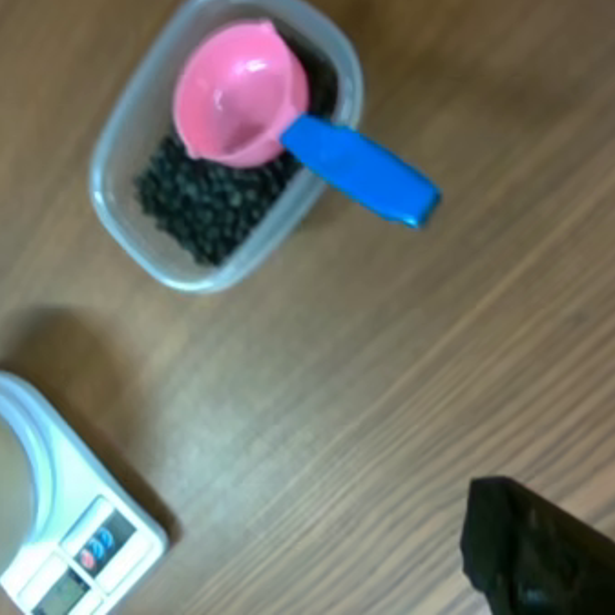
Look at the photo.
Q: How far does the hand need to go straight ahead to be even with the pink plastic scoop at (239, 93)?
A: Roughly 27.3 cm ahead of the tips.
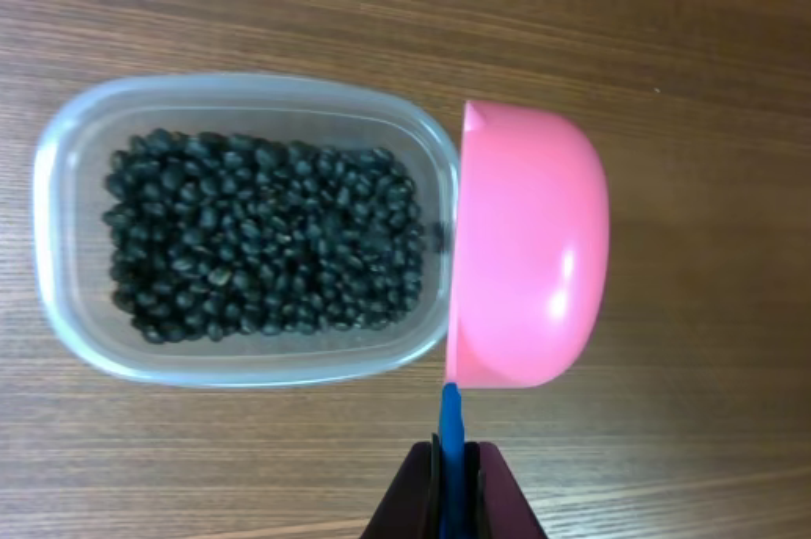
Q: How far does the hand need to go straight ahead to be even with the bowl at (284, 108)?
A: Roughly 14.4 cm ahead of the tips.
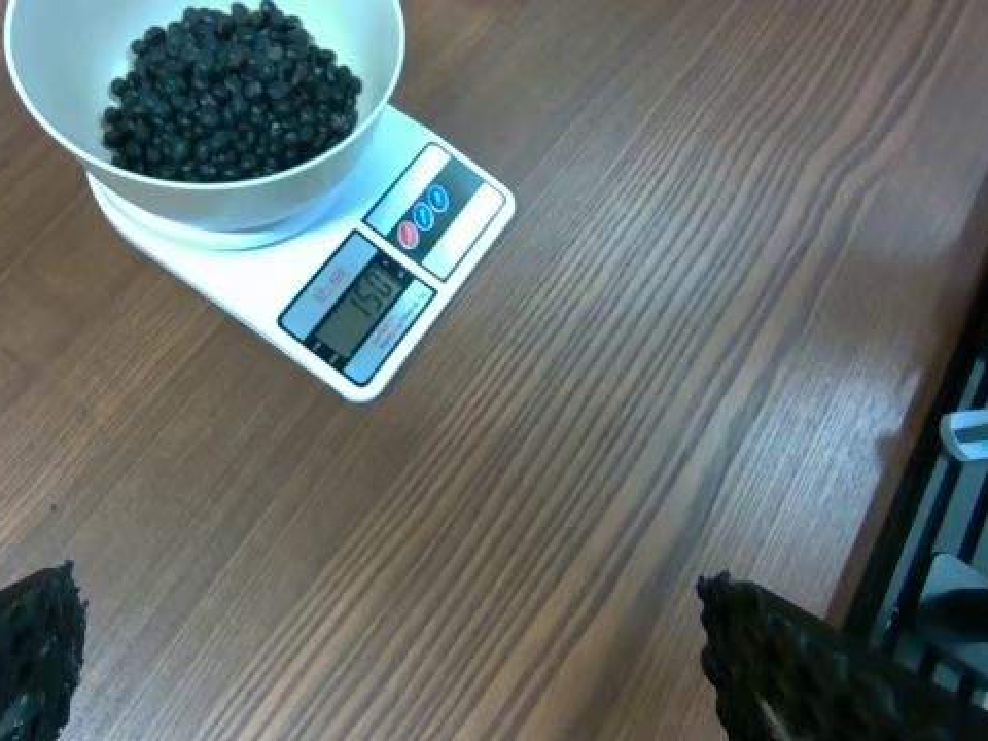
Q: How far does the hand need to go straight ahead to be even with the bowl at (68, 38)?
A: Roughly 27.2 cm ahead of the tips.
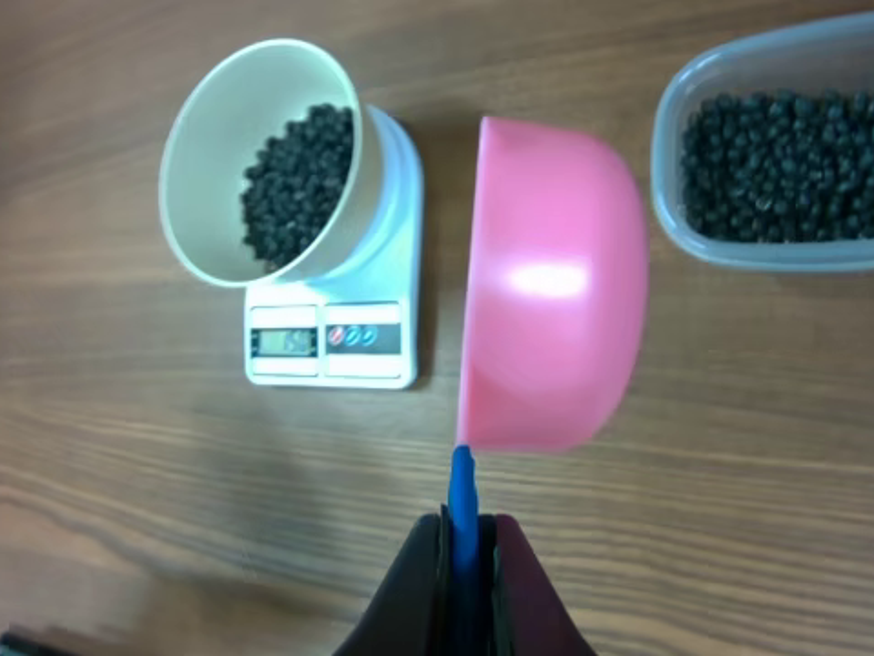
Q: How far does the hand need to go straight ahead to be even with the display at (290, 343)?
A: Roughly 34.1 cm ahead of the tips.
